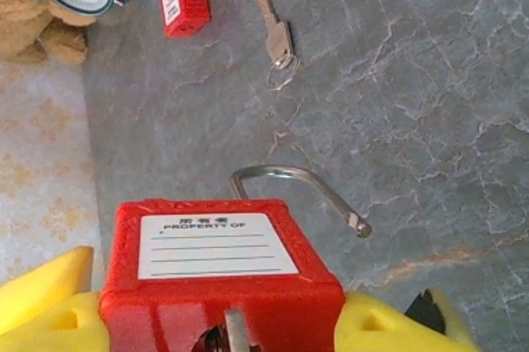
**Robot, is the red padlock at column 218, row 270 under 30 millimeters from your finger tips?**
yes

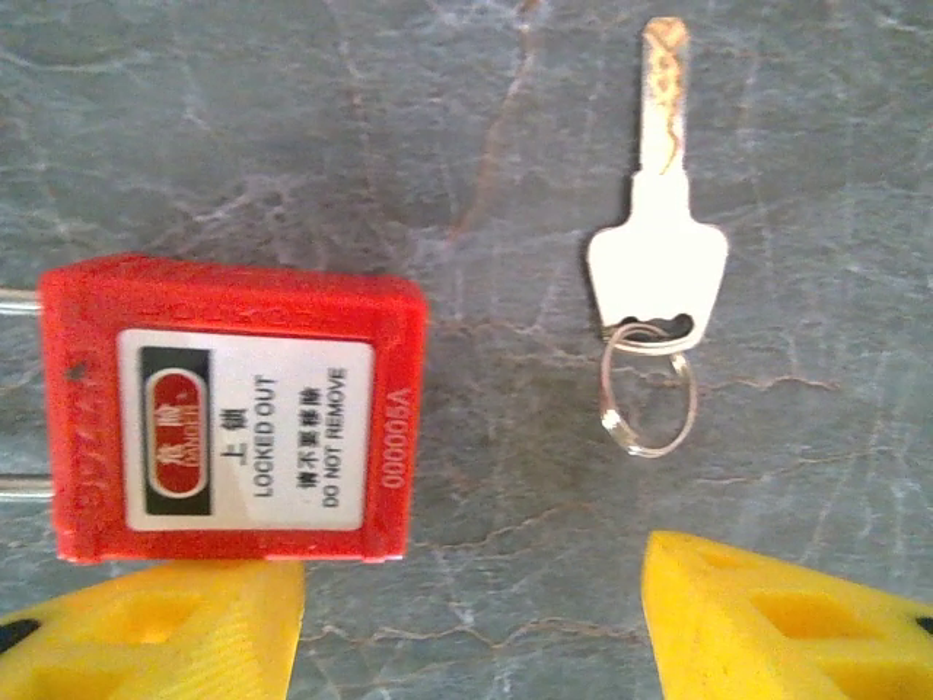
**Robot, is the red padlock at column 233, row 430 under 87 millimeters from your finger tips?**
yes

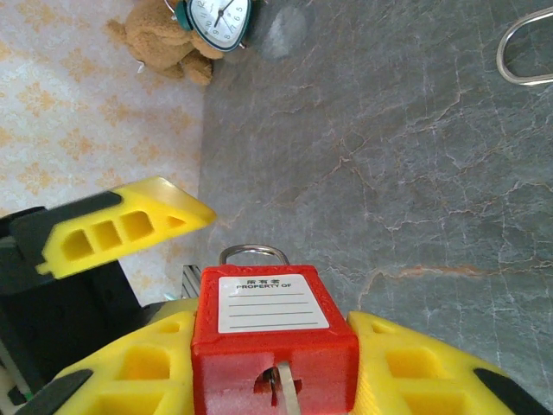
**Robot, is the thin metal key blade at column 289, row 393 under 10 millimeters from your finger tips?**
no

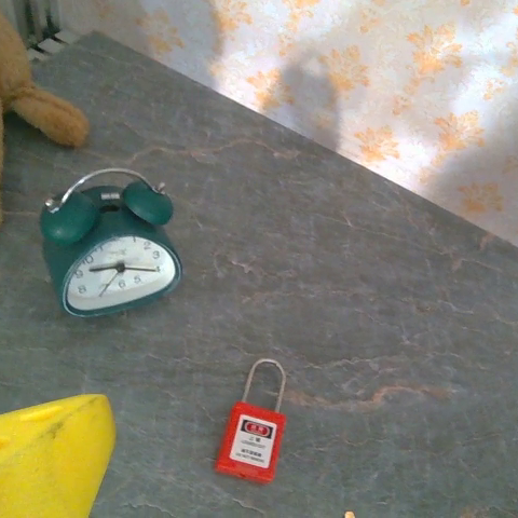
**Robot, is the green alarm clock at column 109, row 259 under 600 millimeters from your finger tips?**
yes

